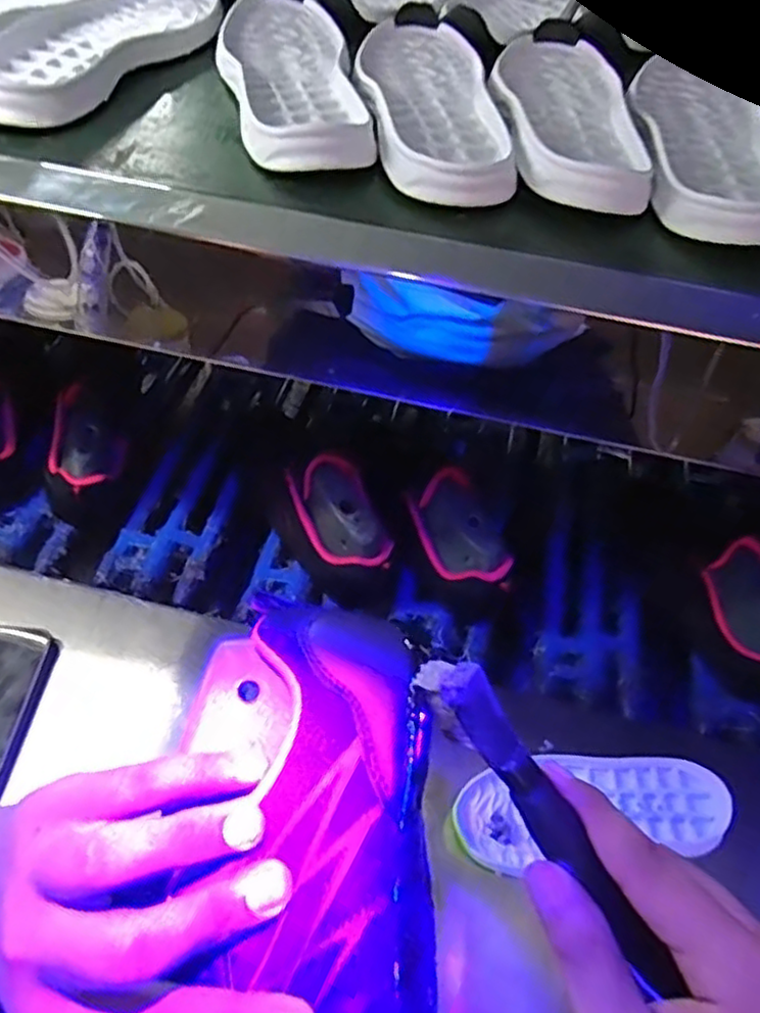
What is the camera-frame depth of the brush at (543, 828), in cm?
24.8
